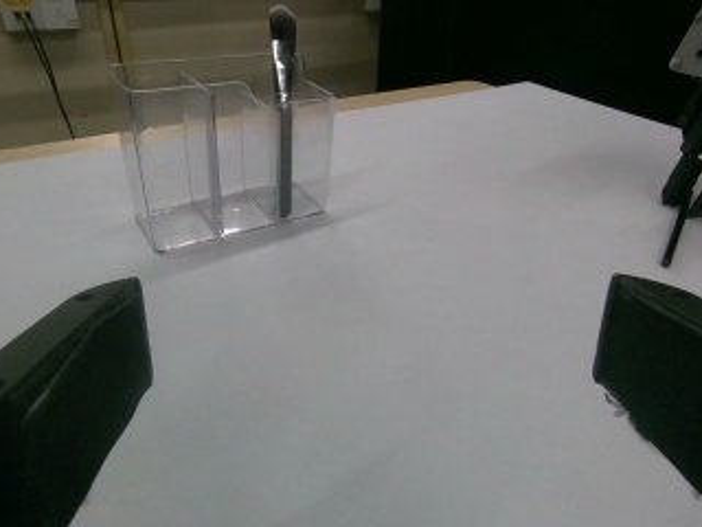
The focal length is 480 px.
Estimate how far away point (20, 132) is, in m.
1.296
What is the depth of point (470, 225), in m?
0.353
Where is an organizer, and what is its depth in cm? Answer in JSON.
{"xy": [200, 137], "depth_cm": 27.0}
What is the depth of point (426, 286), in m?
0.288
